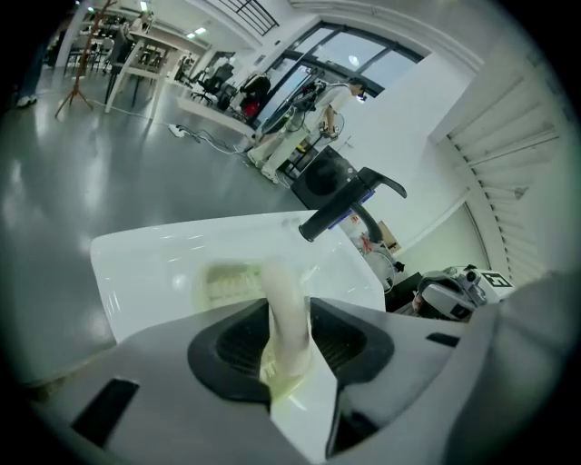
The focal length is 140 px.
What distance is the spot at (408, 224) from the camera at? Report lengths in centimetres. 198 centimetres.
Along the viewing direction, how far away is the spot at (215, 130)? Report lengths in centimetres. 160 centimetres.
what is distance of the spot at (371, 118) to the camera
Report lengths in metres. 1.83 metres.
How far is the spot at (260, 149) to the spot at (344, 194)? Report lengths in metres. 1.65 metres.
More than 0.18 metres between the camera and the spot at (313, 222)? Yes.
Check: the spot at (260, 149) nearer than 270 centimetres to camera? Yes.
